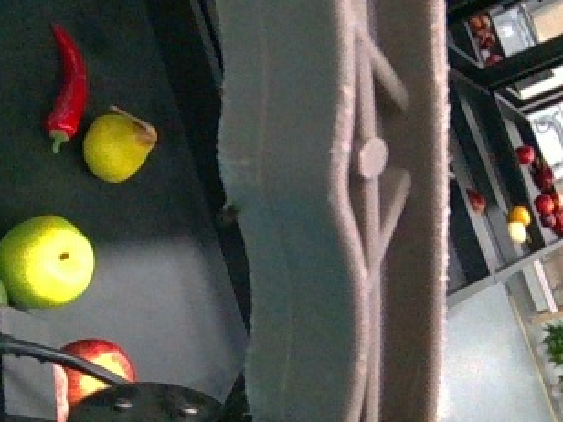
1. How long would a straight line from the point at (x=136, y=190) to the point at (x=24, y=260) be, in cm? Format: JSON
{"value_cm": 24.9}
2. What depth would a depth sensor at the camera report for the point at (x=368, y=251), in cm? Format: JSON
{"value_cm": 6.2}
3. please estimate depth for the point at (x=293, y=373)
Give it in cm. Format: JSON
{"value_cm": 6.0}
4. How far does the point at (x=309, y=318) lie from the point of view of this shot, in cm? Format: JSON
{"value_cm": 6.0}
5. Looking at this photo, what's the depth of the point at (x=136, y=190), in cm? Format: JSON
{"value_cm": 80.8}
